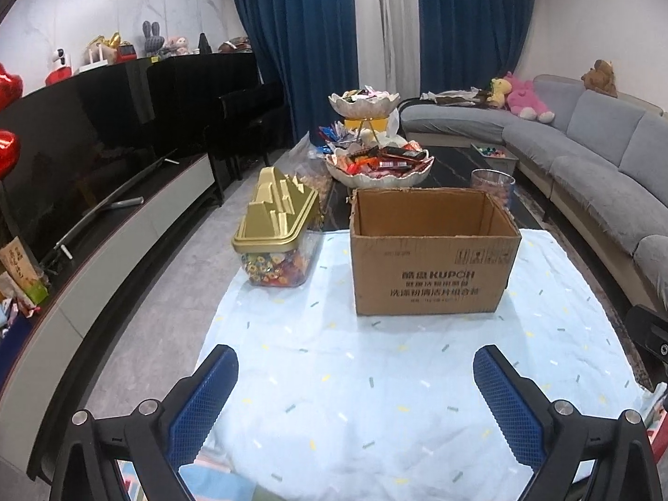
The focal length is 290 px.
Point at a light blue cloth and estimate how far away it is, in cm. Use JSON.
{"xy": [347, 414], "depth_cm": 32.6}
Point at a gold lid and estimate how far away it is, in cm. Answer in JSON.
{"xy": [282, 204], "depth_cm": 48.3}
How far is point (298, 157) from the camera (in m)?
0.689
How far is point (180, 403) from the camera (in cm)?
6.7
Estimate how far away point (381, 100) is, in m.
0.637
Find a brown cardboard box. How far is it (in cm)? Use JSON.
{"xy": [427, 250], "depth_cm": 35.9}
